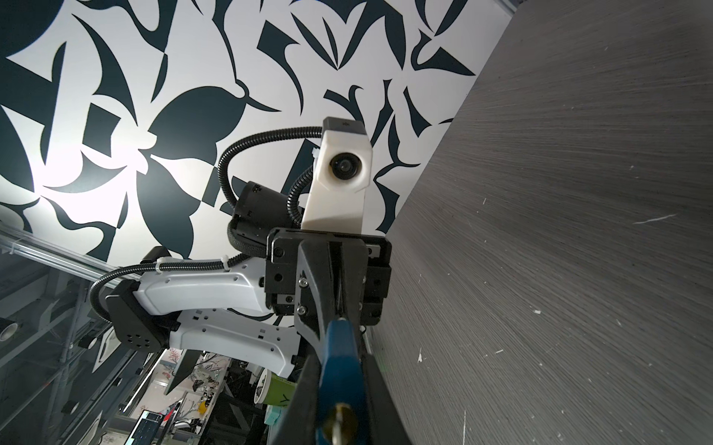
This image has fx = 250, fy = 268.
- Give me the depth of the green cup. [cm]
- About 69.6 cm from the camera.
